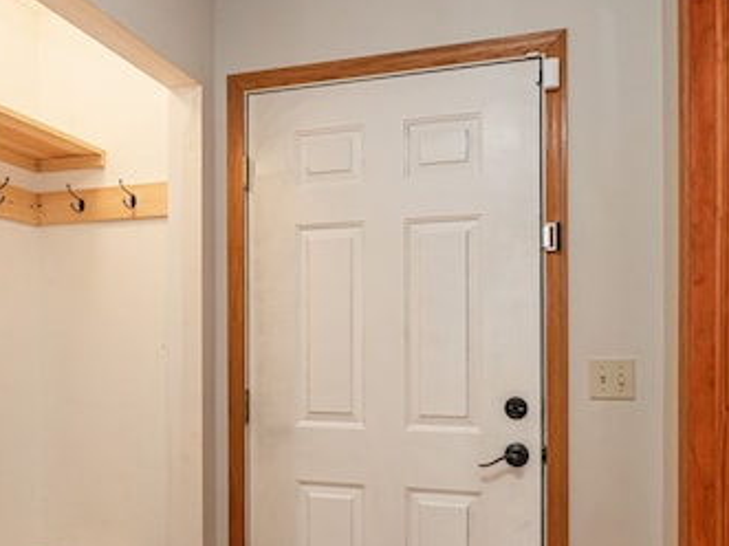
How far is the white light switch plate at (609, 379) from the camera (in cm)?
172.2
